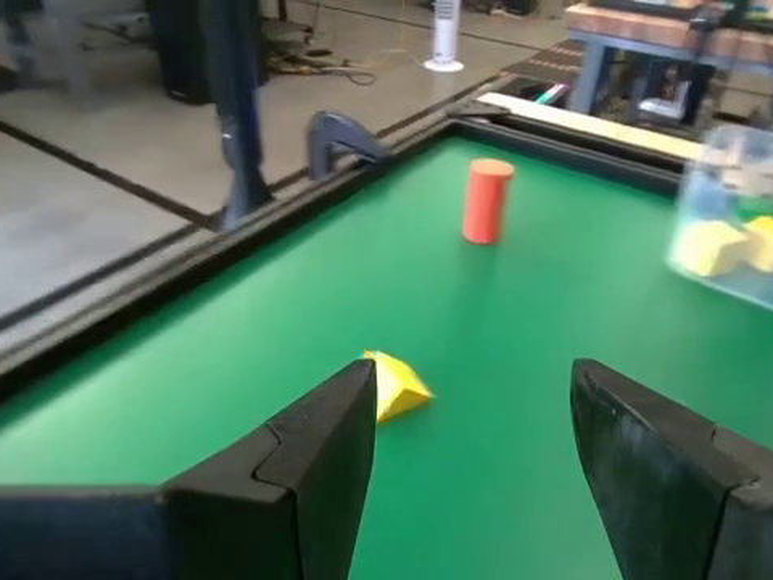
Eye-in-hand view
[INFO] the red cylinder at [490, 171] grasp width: 30 mm
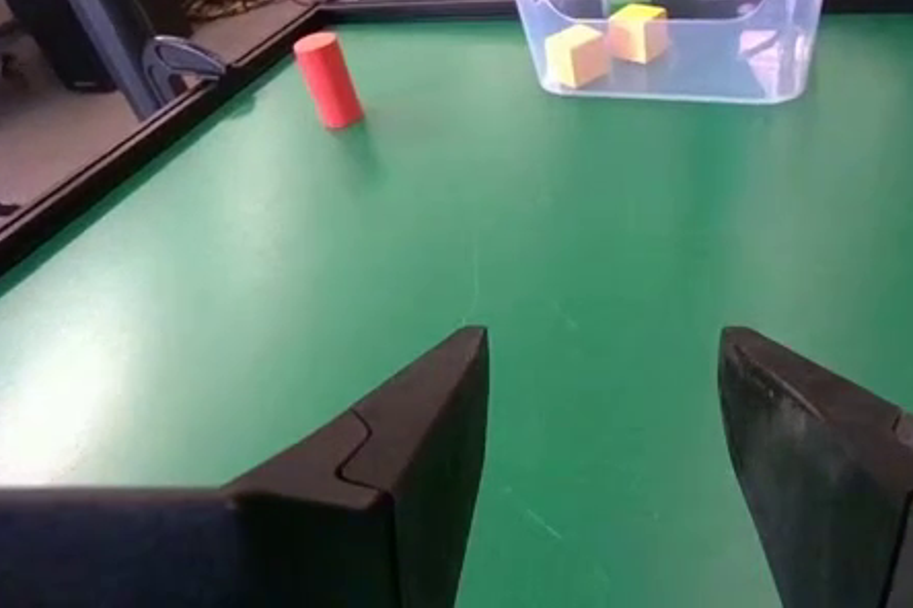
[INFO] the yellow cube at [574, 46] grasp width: 41 mm
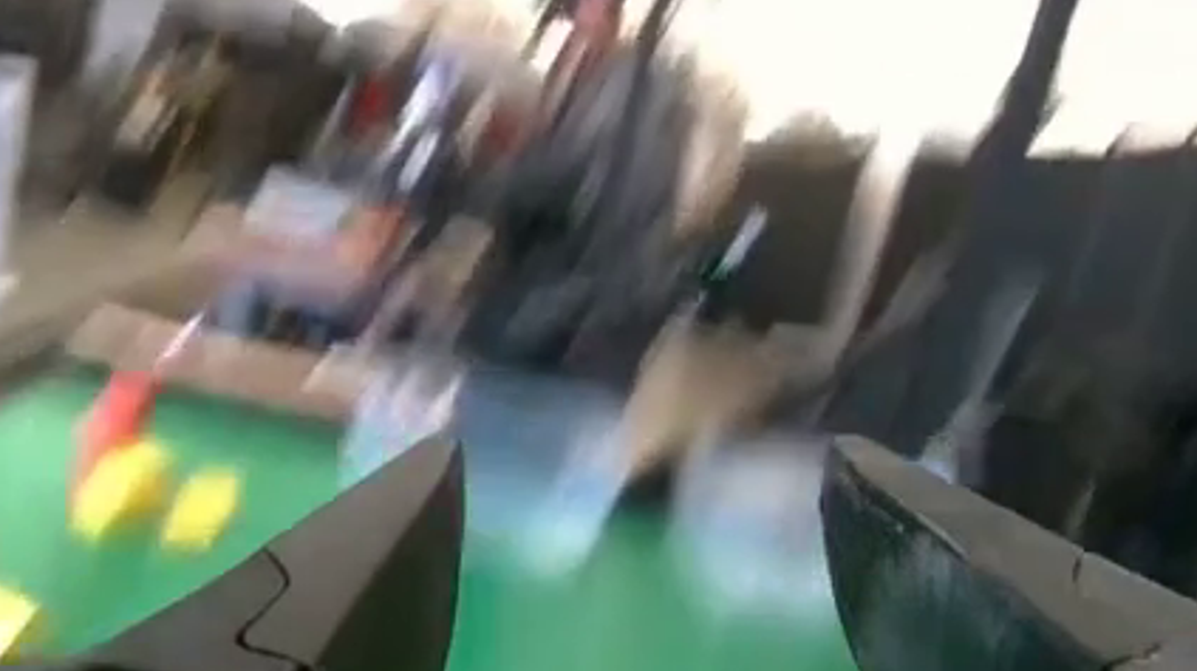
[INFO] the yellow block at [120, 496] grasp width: 42 mm
